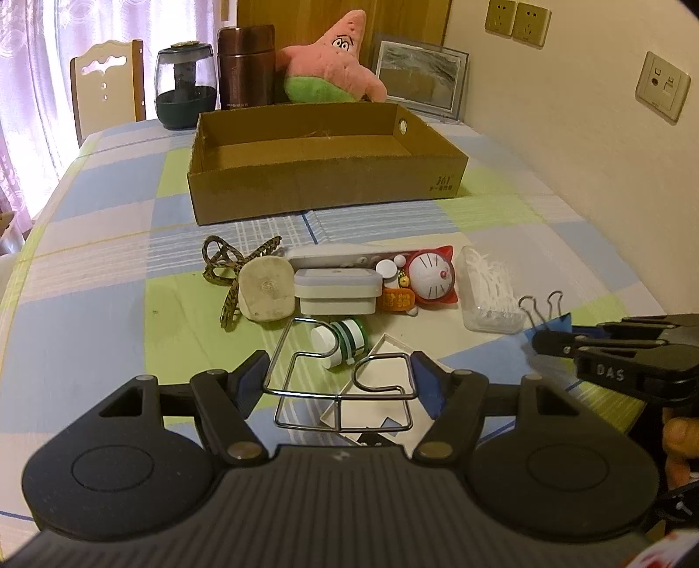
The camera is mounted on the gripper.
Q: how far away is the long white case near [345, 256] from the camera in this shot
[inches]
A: 10.8
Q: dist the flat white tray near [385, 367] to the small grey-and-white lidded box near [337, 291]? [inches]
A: 2.8
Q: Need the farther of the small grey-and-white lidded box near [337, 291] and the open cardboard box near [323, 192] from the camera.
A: open cardboard box
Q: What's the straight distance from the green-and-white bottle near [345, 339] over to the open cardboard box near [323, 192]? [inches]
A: 7.5
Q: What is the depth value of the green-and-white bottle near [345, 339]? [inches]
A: 8.9
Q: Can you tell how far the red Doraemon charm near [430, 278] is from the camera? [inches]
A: 10.1
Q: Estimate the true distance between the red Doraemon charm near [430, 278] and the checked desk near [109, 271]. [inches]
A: 12.2
